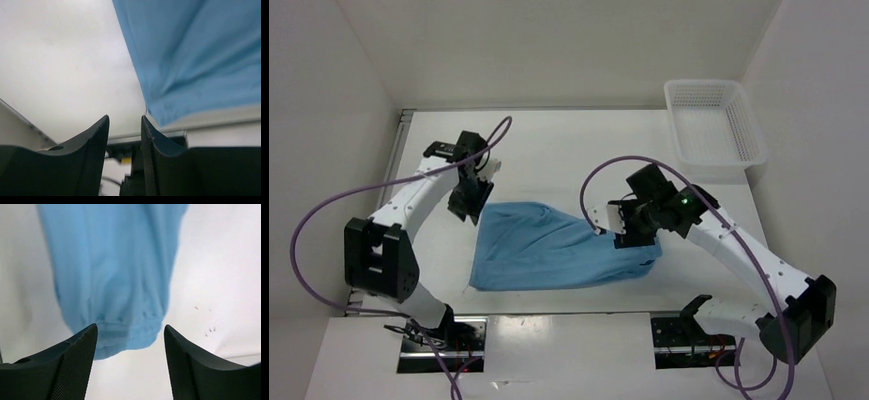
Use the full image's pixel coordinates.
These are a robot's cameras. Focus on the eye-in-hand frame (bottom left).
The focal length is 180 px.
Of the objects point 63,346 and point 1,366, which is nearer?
point 1,366

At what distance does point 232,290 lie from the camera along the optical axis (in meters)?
0.36

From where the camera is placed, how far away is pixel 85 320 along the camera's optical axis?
0.998 feet

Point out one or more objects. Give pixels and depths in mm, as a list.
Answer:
- shorts (110,264): 274 mm

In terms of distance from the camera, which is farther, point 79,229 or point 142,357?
point 142,357

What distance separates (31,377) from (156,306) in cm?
28.3

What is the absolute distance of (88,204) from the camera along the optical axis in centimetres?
23.2

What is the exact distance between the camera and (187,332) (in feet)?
1.25

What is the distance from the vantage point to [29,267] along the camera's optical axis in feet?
0.81

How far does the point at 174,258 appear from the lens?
11.69 inches

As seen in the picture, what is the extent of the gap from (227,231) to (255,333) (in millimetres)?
289

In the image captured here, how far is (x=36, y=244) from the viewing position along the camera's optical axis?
238 mm

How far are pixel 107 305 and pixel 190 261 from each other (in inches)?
6.24

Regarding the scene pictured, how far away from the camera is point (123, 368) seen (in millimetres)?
377

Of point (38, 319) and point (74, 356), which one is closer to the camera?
point (74, 356)

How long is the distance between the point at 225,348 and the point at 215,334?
0.226ft

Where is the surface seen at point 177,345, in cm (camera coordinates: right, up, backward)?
(2.5, -2.3, -9.7)

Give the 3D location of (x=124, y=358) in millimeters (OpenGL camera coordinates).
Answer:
(-12, -114, -366)
